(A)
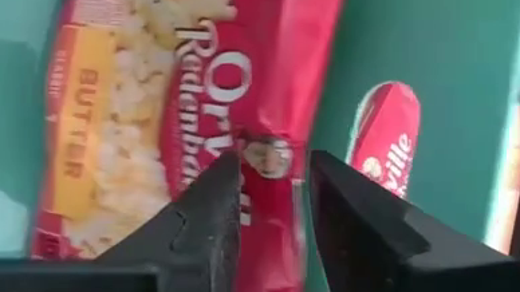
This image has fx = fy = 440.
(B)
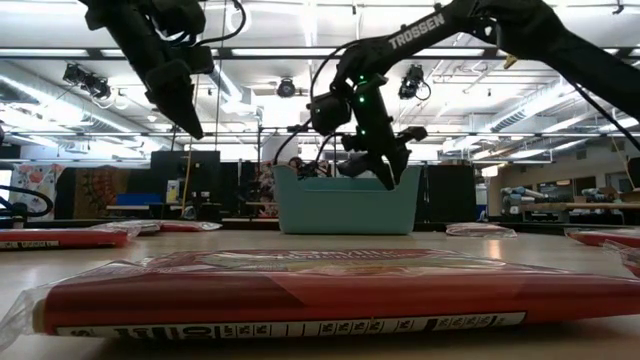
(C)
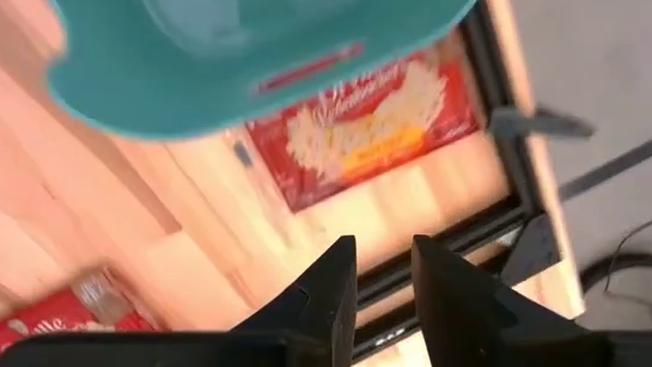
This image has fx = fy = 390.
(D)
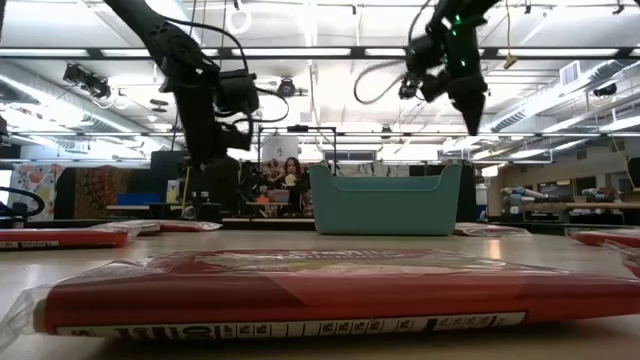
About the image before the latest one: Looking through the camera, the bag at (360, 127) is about 295 mm away.
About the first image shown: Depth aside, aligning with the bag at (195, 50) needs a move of 23 mm to the left and 23 mm up.
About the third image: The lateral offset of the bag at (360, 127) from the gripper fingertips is 5 mm to the left.
